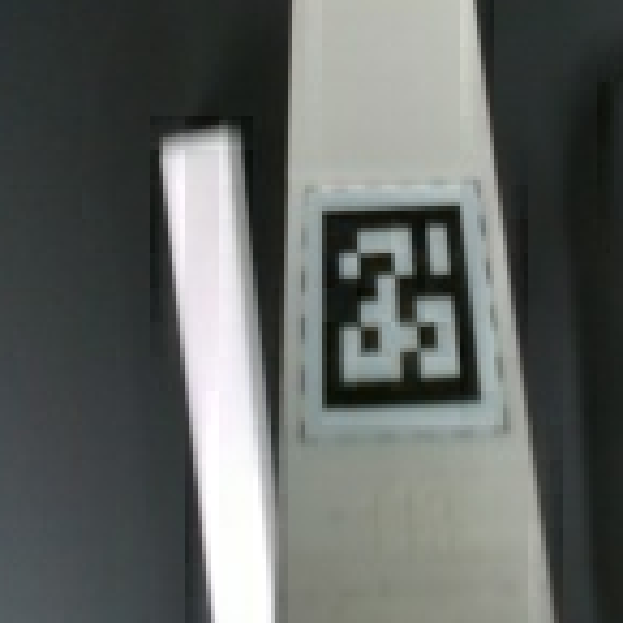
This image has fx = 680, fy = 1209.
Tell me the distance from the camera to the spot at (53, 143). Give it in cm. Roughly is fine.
24 cm
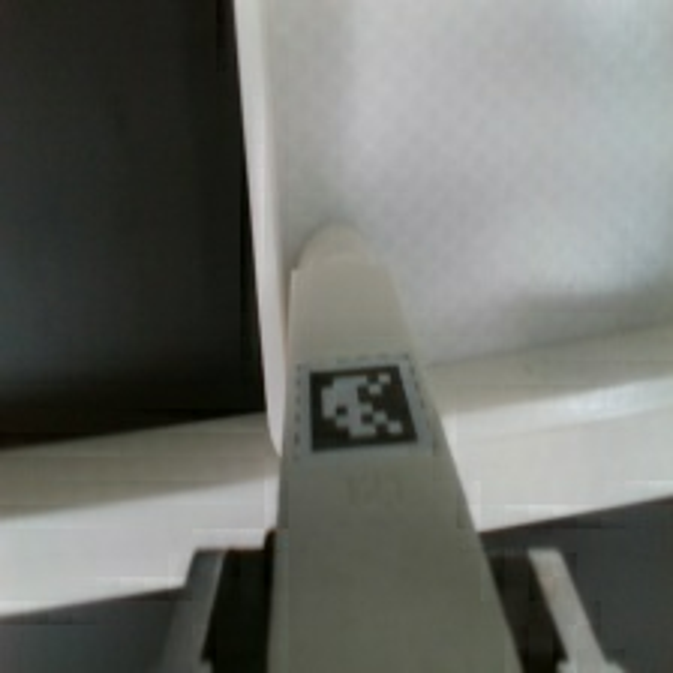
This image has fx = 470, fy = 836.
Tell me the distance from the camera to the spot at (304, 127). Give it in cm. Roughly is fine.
17 cm
